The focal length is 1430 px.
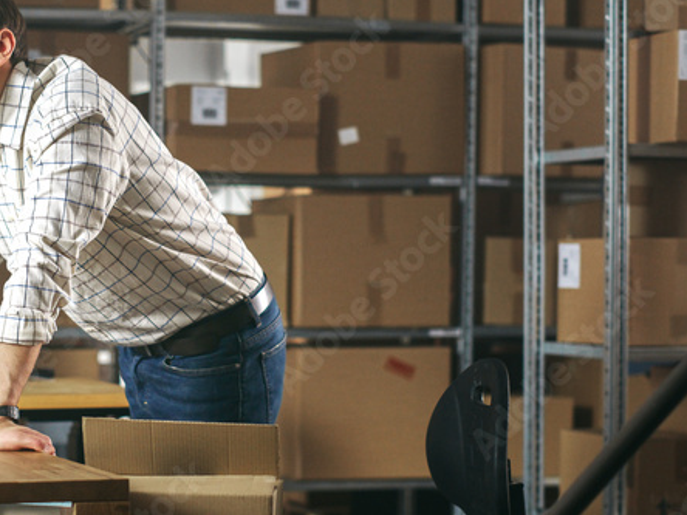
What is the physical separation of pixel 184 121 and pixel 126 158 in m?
1.89

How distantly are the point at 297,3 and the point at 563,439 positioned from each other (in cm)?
159

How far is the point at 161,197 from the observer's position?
7.86 ft

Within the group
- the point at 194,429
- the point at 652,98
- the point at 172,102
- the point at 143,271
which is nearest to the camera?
the point at 194,429

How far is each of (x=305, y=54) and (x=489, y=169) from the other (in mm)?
668

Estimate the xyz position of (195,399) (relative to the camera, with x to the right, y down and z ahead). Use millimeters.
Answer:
(-259, 250, 2490)

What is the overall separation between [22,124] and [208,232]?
0.41 metres

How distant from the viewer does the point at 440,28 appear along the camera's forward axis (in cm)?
446

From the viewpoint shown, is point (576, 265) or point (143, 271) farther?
point (576, 265)

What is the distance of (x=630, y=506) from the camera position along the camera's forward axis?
10.8 feet

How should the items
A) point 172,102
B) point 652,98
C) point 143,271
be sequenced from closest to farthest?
point 143,271, point 652,98, point 172,102

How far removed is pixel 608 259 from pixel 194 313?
115 centimetres

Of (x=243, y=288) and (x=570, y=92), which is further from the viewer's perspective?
(x=570, y=92)

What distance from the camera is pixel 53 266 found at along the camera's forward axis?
6.92ft

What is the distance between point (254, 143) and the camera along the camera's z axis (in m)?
4.23

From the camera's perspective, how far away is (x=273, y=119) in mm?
4236

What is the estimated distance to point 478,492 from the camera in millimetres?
2367

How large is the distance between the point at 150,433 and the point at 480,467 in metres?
0.60

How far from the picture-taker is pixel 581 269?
11.2ft

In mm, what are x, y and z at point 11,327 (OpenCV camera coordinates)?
(-495, 104, 2095)

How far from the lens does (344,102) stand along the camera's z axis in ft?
14.2

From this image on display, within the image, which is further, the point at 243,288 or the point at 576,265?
the point at 576,265

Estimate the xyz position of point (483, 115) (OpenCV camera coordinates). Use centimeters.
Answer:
(43, -44, 446)
